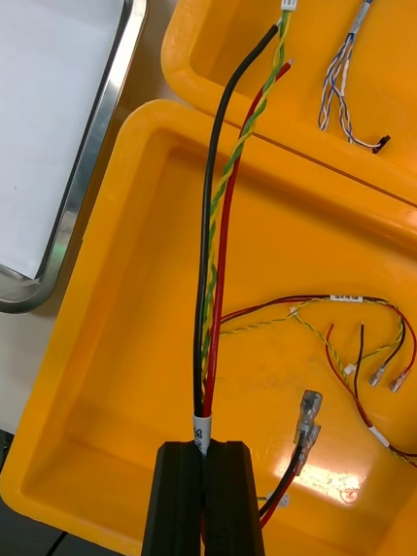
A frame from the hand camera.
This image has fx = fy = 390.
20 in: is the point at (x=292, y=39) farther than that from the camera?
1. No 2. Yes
1.
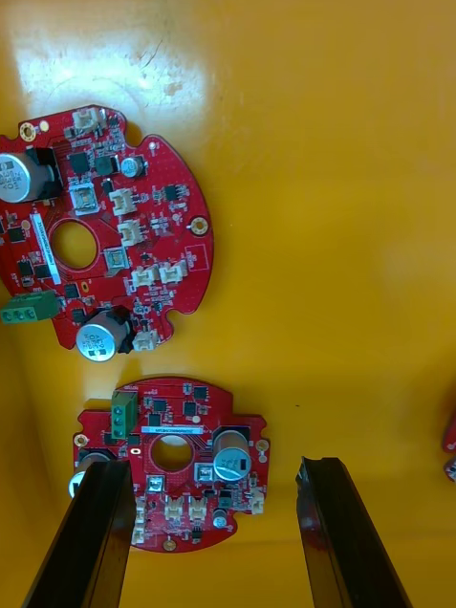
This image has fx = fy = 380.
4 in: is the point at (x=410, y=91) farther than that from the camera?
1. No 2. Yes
2.
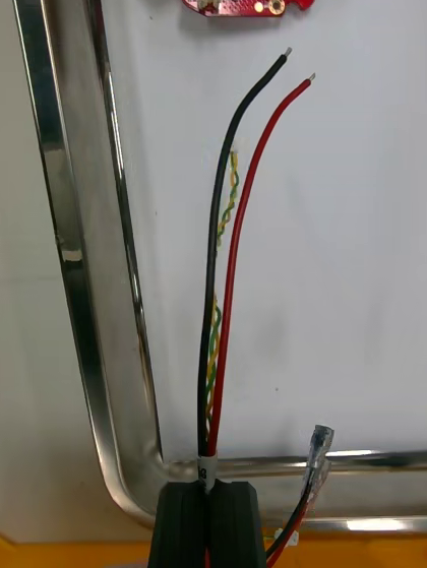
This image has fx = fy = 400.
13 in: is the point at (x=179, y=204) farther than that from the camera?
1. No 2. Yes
1.
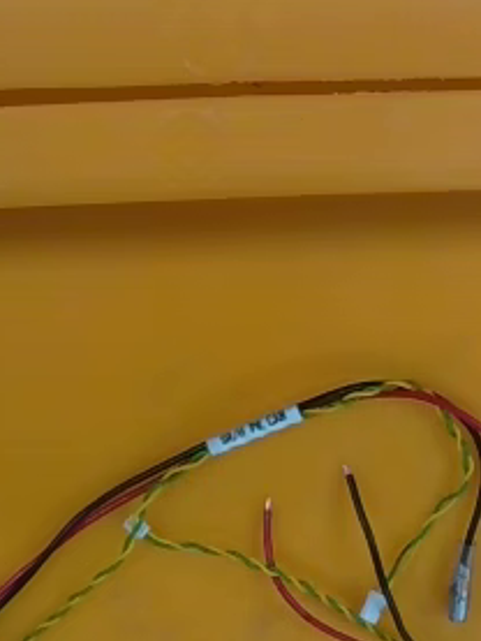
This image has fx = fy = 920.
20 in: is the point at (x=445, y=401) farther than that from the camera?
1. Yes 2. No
2.
